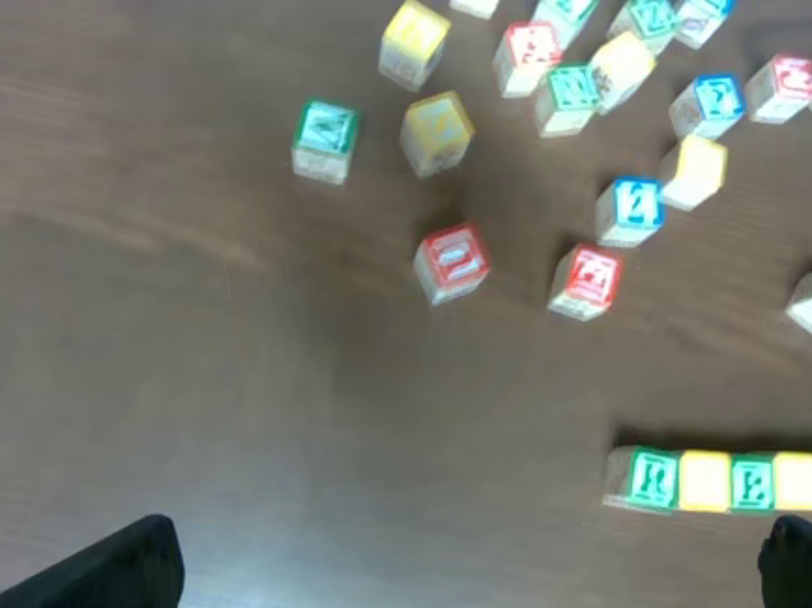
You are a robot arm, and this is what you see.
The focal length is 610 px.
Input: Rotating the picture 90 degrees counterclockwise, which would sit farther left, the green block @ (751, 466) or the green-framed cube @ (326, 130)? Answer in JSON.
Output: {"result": "the green-framed cube"}
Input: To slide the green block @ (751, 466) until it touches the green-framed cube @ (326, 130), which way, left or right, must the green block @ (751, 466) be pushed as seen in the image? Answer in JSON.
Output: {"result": "left"}
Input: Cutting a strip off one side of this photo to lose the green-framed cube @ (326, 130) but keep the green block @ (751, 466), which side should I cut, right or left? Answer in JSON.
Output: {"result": "left"}
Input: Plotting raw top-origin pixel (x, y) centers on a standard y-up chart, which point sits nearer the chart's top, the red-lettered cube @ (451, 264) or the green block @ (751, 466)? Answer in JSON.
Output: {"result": "the green block"}
